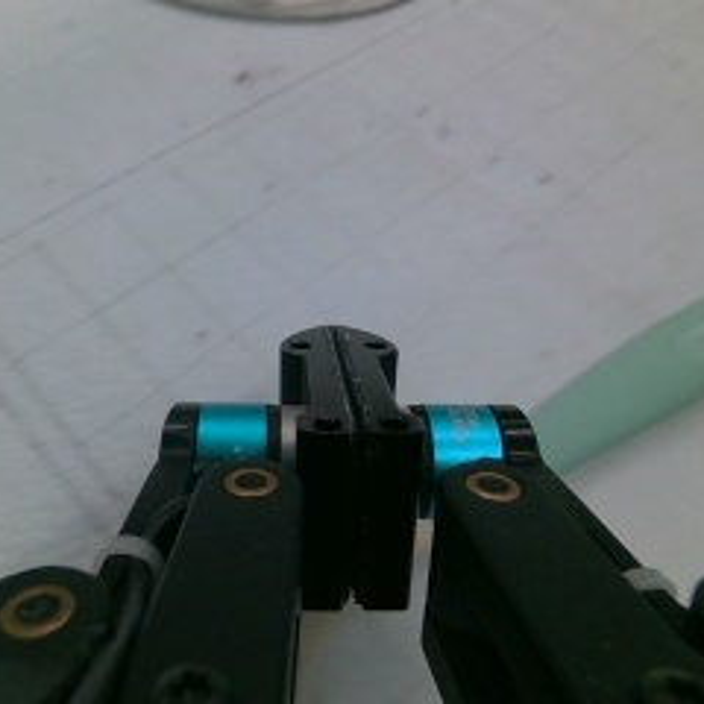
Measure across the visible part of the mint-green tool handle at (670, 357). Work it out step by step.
Real size ~ 1.8 cm
Edges: (652, 326), (694, 396)
Size in the image = sqrt((694 - 652)**2 + (396 - 326)**2) = 82 px
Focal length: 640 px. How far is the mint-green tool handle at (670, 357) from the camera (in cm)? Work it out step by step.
Distance from the camera = focal length * real size / size in the image = 640 * 1.8 / 82 = 14.0 cm
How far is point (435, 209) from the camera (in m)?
0.162
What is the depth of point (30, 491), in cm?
11.7
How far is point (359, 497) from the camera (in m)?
0.078
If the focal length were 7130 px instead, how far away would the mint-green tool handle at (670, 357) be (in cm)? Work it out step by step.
Distance from the camera = focal length * real size / size in the image = 7130 * 1.8 / 82 = 156.5 cm
